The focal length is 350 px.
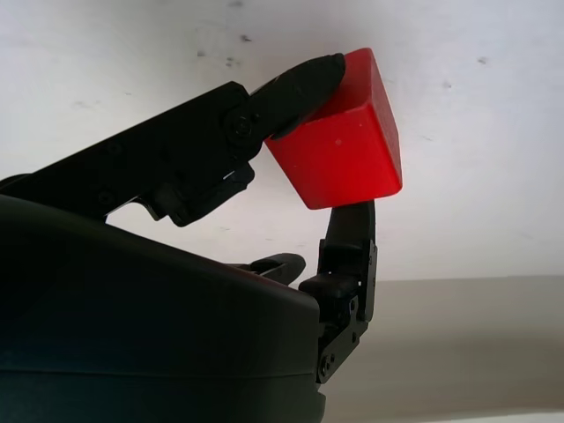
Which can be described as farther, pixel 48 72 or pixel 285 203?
pixel 285 203

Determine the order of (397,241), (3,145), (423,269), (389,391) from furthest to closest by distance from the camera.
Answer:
(389,391) > (423,269) > (397,241) > (3,145)

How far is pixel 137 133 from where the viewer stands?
0.075 m

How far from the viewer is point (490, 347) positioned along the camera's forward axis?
2.924 feet

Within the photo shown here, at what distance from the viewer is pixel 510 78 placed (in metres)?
0.249

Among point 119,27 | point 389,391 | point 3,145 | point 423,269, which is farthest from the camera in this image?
point 389,391

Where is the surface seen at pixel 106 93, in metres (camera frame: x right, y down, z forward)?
(-0.127, -0.082, 0.237)

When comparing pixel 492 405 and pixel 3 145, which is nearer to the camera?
pixel 3 145

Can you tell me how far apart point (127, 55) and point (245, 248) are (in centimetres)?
33.1

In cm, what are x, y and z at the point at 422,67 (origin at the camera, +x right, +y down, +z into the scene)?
(9.1, -9.9, 23.5)

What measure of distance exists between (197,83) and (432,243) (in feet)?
1.443

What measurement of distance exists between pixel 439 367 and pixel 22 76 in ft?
3.146

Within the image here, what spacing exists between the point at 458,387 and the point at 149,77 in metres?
0.941

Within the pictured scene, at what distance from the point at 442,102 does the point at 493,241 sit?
369 mm

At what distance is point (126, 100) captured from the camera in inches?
9.57

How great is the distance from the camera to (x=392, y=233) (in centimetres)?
48.8

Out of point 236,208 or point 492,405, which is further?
point 492,405

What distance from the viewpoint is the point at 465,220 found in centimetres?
47.0

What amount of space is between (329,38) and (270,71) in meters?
0.043

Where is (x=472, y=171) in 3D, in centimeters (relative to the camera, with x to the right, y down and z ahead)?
(19.1, -4.3, 35.8)

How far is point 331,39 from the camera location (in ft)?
0.692

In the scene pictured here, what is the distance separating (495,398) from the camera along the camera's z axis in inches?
32.60

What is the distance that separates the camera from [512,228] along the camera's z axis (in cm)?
50.3
